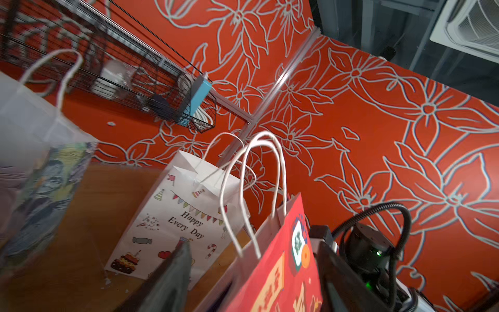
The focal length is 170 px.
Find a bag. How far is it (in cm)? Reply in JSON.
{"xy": [177, 216], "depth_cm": 39.2}
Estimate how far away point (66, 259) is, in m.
0.355
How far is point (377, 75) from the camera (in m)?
0.727
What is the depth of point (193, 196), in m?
0.388
